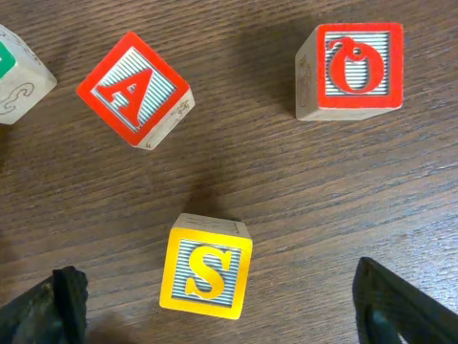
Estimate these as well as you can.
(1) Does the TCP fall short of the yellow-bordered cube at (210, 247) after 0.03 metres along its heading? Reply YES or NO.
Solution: NO
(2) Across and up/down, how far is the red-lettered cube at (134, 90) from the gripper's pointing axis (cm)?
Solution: left: 3 centimetres and up: 5 centimetres
